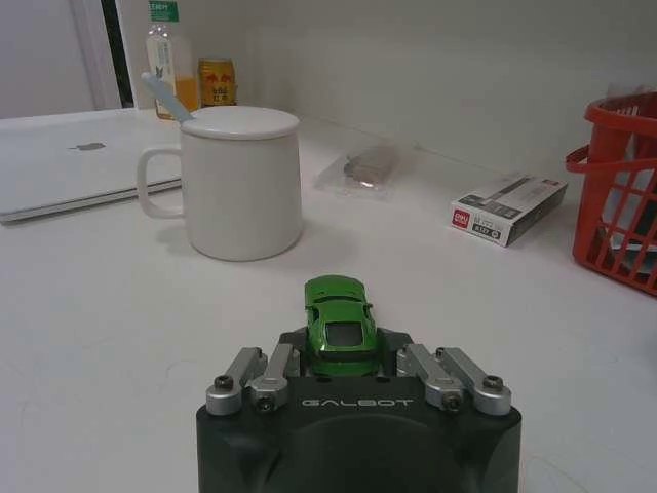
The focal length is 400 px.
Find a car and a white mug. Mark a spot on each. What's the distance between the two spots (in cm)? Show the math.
Car: at (339, 324), depth: about 20.1 cm
White mug: at (241, 185), depth: about 27.2 cm
Difference across the image: about 10.3 cm
Depth difference = 27.2 - 20.1 = 7.1 cm
Distance = sqrt(difference across the image^2 + depth difference^2) = sqrt(10.3^2 + 7.1^2) = 12.5 cm
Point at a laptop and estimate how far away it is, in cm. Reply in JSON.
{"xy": [72, 165], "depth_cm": 43.5}
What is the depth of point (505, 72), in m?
0.460
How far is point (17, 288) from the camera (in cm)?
26.0
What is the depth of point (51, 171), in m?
0.419
